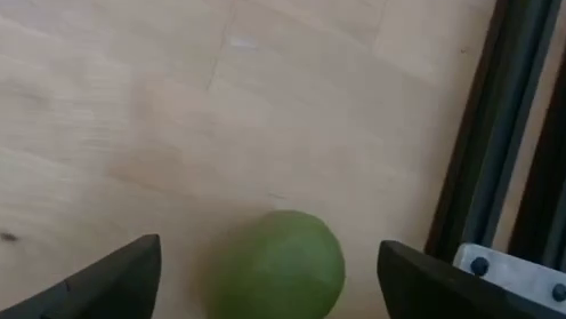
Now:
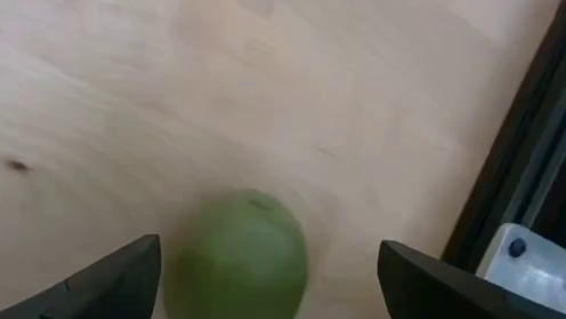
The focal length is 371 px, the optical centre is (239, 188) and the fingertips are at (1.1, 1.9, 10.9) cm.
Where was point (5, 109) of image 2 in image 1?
out of view
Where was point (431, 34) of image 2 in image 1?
[365, 82]
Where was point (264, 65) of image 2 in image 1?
[213, 130]
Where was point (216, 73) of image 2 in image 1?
[173, 142]
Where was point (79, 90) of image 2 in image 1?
[58, 171]
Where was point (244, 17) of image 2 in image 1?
[190, 94]
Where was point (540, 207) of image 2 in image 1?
[501, 224]
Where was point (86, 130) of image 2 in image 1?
[66, 202]
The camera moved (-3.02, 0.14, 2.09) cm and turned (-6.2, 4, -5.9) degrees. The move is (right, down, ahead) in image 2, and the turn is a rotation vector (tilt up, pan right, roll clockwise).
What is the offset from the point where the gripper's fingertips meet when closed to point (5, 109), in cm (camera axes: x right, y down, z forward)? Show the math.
Same point in image 1: out of view, so can't triangulate
Estimated depth ≈ 11.9 cm
Right of the camera = (x − centre x) × depth / focal length = (5 − 239) × 11.9 / 371 = -7.5 cm
Down from the camera = (y − centre y) × depth / focal length = (109 − 188) × 11.9 / 371 = -2.5 cm
From the fingertips = (right, down, depth) − fingertips = (-7.5, -2.5, 11.9) − (1.1, 1.9, 10.9) = (-8.6, -4.4, 1.0) cm
Is that point where the fingertips would close? no
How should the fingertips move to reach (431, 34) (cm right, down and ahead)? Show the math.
Same point in image 1: (365, 82)
Lens distortion: small
With the camera's turn undone = (365, 82) rotated by (6.2, -4, 5.9) degrees = (353, 53)
Disparity in x = 353 − 431 = -78 px
Pixels from centre = 353 − 239 = 114 px
Depth = (focal length × move right − pixels from centre × move ahead) / disparity = (371 × (-3.02) − 114 × 2.09) / (-78) = (-1120.42 − 238.26) / (-78) = -1358.68 / (-78) = 17.4 cm
Right of the camera = (x − centre x) × depth / focal length = (431 − 239) × 17.4 / 371 = 9.0 cm
Down from the camera = (y − centre y) × depth / focal length = (34 − 188) × 17.4 / 371 = -7.2 cm
From the fingertips = (right, down, depth) − fingertips = (9.0, -7.2, 17.4) − (1.1, 1.9, 10.9) = (7.9, -9.1, 6.5) cm
Is that point where the fingertips would close? no
